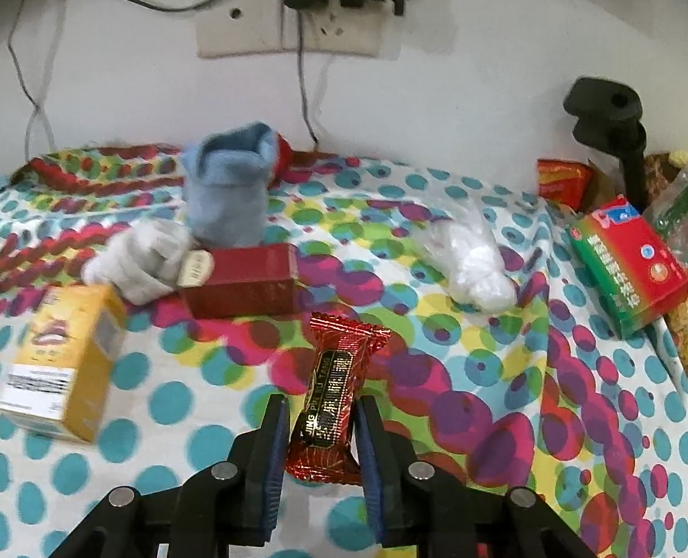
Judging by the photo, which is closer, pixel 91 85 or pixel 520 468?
pixel 520 468

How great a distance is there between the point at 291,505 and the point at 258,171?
0.171 meters

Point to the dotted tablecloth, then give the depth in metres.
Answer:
(189, 397), 0.147 metres

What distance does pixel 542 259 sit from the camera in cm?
21.6

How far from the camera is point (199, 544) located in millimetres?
46

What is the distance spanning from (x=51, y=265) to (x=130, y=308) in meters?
0.117

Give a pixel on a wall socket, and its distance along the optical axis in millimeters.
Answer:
[289, 25], 241 millimeters

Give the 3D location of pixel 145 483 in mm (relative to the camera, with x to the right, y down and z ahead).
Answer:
(-88, 89, 112)

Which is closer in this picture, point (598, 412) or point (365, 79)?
point (598, 412)

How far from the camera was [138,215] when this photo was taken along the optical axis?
9.92 inches

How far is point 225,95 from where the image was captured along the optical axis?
0.962 feet

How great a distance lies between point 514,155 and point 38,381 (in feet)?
1.417

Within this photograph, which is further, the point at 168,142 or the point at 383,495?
the point at 168,142

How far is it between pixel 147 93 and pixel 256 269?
0.913ft

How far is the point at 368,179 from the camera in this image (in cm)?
30.7

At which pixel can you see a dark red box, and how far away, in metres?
(242,281), 0.168 metres

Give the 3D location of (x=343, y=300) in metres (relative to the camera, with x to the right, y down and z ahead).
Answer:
(0.000, 0.012, 0.201)

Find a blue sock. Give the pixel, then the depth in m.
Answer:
(228, 197), 0.187 m

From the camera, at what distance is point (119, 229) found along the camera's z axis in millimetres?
239

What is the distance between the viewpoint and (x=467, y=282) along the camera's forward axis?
0.186 metres

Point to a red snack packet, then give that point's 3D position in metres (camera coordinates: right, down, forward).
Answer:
(331, 403), at (-0.004, 0.041, 0.108)

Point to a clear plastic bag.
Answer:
(473,259)

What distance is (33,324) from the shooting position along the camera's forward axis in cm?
13.2
